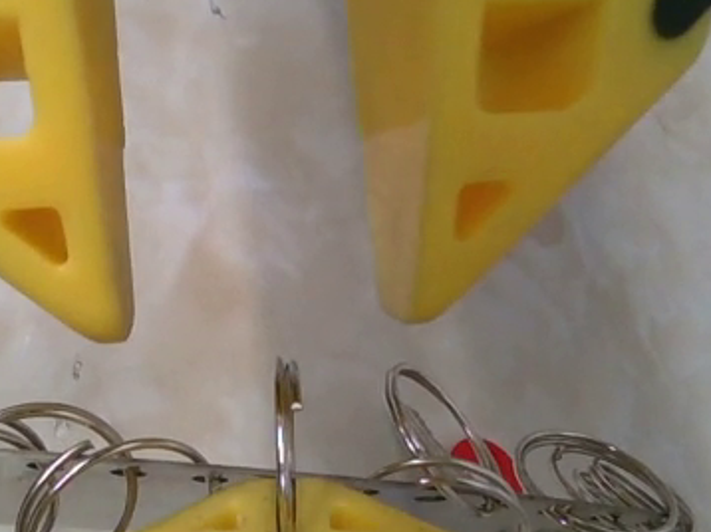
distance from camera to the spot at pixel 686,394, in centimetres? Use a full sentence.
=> From where the picture was taken, the spot at pixel 686,394 is about 26.7 centimetres away.
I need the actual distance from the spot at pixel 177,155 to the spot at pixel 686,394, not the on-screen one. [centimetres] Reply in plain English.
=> Straight-line distance, the spot at pixel 177,155 to the spot at pixel 686,394: 18.3 centimetres.
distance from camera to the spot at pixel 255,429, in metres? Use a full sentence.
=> From where the picture was taken, the spot at pixel 255,429 is about 0.220 metres away.
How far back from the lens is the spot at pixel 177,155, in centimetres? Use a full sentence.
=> Along the camera's viewing axis, the spot at pixel 177,155 is 24.5 centimetres out.
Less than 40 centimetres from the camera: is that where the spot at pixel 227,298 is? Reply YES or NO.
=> YES.
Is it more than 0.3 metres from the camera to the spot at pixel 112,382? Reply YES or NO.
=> NO.
